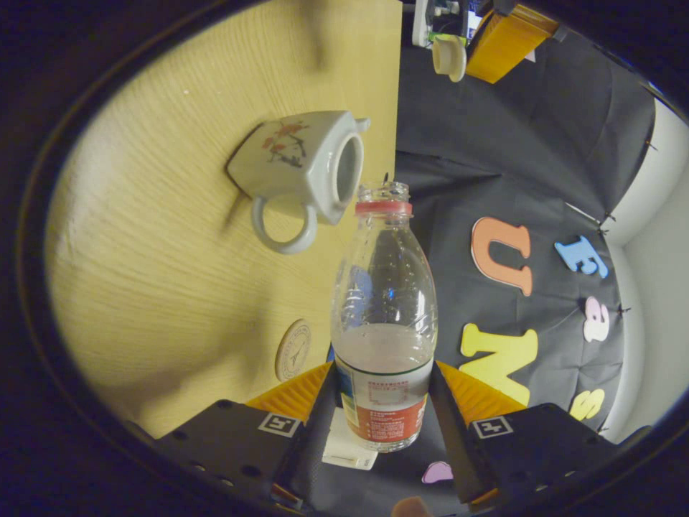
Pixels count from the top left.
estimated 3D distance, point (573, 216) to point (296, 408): 126.6 cm
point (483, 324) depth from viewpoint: 51.4 cm
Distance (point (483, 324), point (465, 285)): 13.8 cm
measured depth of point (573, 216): 66.1 cm
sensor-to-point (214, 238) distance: 9.9 cm
